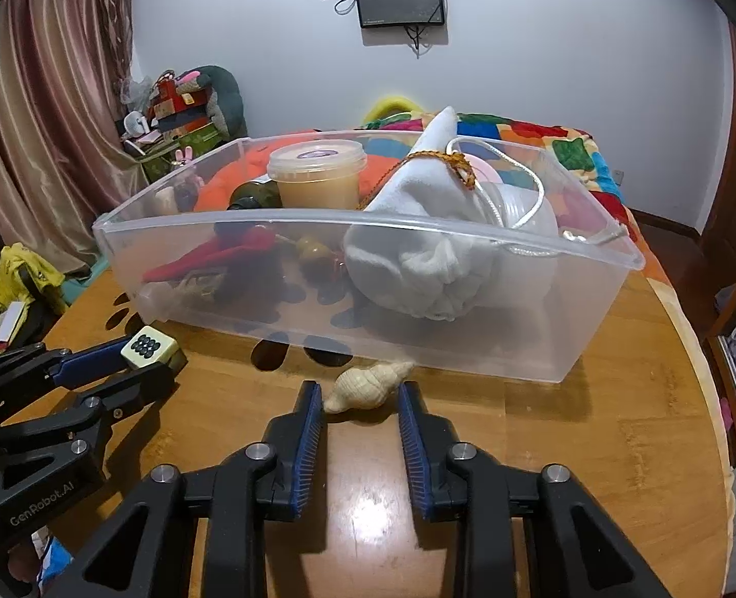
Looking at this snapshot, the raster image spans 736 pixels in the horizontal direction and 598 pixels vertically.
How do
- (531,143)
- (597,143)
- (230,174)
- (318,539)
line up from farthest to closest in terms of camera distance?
(597,143), (531,143), (230,174), (318,539)

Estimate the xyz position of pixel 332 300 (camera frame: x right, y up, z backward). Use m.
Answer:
(-0.014, 0.000, -0.122)

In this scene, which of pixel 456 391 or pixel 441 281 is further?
pixel 456 391

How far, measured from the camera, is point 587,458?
10.1 centimetres

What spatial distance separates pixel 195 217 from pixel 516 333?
133 millimetres

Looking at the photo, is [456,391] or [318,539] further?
[456,391]

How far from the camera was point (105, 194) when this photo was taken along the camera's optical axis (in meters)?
1.27

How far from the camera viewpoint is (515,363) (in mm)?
121

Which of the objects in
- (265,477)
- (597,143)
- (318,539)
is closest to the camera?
(265,477)

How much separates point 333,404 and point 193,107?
1.87 meters

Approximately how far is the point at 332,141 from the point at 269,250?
148mm

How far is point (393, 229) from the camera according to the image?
9.3 cm

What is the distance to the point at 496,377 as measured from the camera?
5.35 inches

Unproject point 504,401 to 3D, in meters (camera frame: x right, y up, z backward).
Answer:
(0.062, -0.045, -0.127)

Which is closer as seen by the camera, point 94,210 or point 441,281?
point 441,281

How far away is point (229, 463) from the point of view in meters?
0.07

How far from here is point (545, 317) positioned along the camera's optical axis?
10.1 cm

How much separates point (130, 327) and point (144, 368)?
0.09 meters

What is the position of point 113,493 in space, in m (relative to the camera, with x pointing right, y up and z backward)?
(-0.118, -0.089, -0.089)

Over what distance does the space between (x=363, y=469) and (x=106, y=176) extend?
6.573 ft

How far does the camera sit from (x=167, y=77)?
1.34 m

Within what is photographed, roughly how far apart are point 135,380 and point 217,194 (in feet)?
0.55

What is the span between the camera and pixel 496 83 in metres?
1.22
